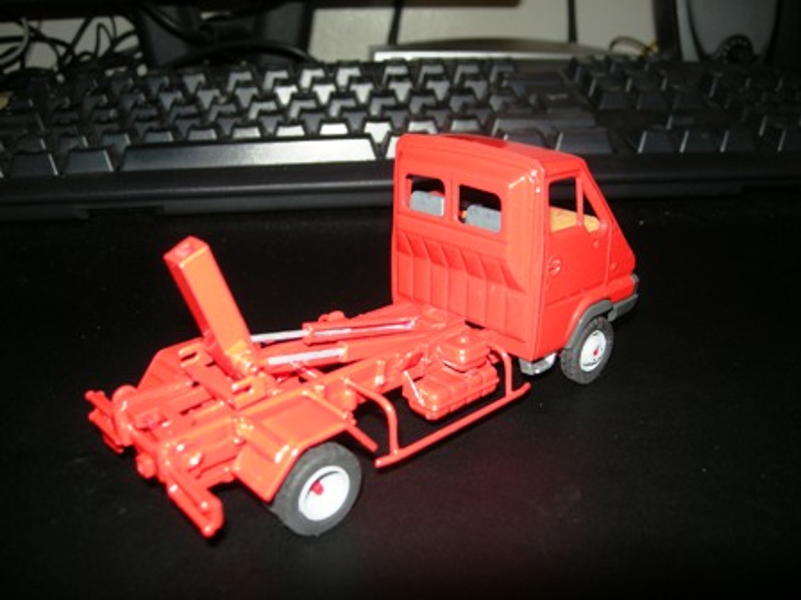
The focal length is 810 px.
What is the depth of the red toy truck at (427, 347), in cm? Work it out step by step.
Edges: (104, 443), (590, 169)
Physical size ≈ 11.3 cm
Size in the image = sqrt((590 - 104)^2 + (443 - 169)^2) = 558 px
Depth = focal length * physical size / size in the image = 810 * 11.3 / 558 = 16.4 cm
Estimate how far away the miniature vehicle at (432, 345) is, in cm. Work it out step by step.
Edges: (112, 449), (595, 178)
Physical size ≈ 11.2 cm
Size in the image = sqrt((595 - 112)^2 + (449 - 178)^2) = 554 px
Depth = focal length * physical size / size in the image = 810 * 11.2 / 554 = 16.4 cm
